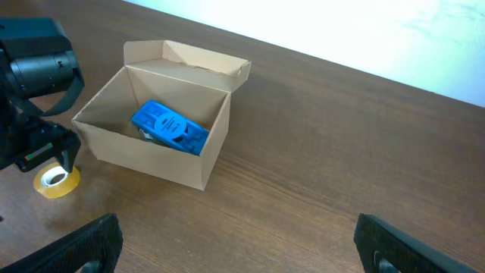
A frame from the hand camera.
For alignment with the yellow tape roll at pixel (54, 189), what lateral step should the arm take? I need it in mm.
278mm left

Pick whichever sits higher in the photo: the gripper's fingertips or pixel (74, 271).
the gripper's fingertips

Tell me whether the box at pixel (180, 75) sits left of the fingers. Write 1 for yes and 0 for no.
1

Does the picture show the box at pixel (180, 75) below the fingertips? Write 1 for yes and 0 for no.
0

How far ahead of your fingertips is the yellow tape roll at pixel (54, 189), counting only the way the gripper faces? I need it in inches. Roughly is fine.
9in

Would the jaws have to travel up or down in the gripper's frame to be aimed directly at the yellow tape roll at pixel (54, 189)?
down

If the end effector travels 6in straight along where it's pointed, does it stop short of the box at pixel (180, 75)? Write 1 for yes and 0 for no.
1

